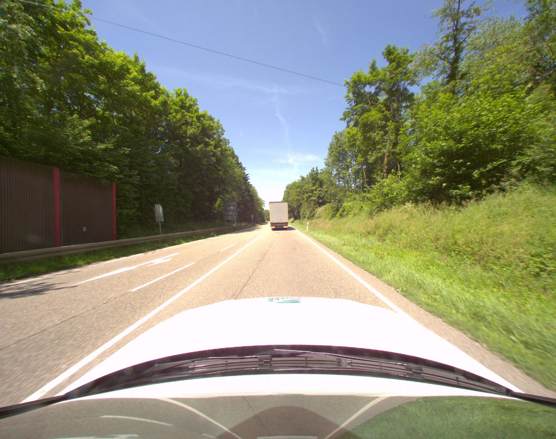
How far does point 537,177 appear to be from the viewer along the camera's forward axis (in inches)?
260

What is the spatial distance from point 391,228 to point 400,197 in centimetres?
462

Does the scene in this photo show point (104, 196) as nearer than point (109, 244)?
No

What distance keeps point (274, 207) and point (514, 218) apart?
2352 centimetres

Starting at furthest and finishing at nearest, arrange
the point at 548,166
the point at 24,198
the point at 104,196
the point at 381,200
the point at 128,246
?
1. the point at 381,200
2. the point at 128,246
3. the point at 104,196
4. the point at 24,198
5. the point at 548,166

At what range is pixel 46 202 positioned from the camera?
901 centimetres

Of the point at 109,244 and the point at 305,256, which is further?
the point at 109,244

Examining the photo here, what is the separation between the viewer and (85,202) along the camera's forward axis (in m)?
10.7

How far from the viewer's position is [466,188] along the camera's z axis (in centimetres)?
790

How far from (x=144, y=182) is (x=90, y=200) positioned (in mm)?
6352

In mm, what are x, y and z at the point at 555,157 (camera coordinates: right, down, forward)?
(7141, -1561, 5428)

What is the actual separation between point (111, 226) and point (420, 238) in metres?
15.9

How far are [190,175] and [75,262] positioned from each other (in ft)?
68.9

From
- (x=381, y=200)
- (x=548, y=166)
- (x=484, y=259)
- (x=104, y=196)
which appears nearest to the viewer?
(x=484, y=259)

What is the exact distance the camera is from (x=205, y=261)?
7.85 m

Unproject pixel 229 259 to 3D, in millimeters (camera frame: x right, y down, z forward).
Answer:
(-2070, 1598, 8191)

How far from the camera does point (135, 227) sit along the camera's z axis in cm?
1599

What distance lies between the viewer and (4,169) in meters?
7.67

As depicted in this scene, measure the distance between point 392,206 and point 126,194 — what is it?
17.6 metres

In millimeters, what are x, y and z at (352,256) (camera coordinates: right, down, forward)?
(2714, 1462, 8047)

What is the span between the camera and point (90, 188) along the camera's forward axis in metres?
10.9

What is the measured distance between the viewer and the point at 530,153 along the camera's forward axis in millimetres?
6629

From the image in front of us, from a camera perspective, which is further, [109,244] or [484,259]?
[109,244]
